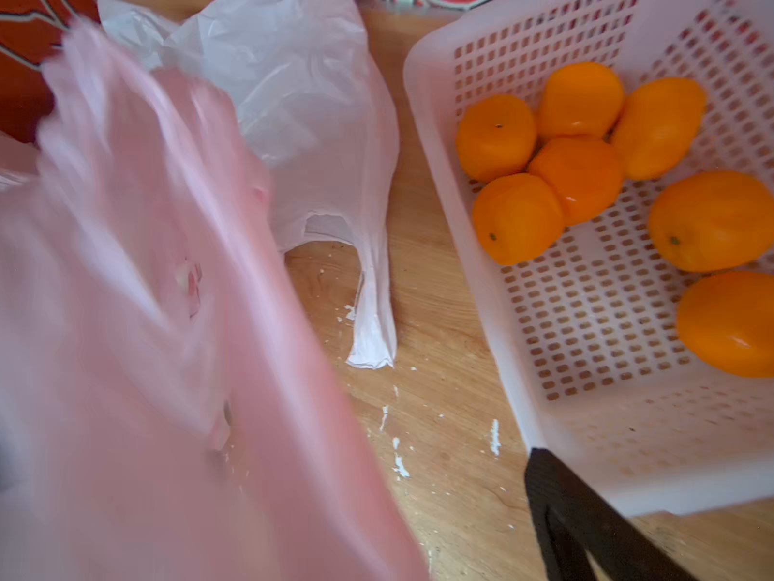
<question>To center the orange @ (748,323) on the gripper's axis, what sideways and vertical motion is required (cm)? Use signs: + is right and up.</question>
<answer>26.7, -4.1</answer>
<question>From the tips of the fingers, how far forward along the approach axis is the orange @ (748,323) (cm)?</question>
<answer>13.7</answer>
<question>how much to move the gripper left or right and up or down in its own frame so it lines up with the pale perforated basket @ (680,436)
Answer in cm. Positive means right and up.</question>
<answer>19.8, -9.0</answer>
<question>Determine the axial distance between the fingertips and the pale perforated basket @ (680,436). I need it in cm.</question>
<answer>8.7</answer>
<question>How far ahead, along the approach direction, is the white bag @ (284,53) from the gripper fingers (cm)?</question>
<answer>37.9</answer>
